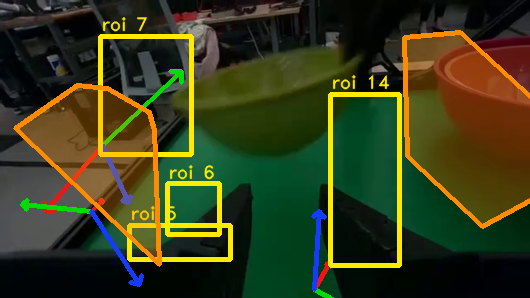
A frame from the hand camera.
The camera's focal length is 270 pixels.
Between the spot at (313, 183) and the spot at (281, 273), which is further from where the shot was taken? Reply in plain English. It's the spot at (313, 183).
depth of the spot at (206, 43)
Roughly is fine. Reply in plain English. Maybe 1.8 m.
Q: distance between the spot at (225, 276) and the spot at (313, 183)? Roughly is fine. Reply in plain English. That's roughly 0.3 m.
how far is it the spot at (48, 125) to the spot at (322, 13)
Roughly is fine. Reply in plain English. It's about 3.2 m.
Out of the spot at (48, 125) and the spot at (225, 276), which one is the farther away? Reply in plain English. It's the spot at (48, 125).
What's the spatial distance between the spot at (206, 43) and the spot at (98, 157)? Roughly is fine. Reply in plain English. Somewhere around 1.3 m.
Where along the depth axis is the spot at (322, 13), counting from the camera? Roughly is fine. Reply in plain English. 2.8 m.
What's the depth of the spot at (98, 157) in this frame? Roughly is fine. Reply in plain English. It's roughly 2.2 m from the lens.
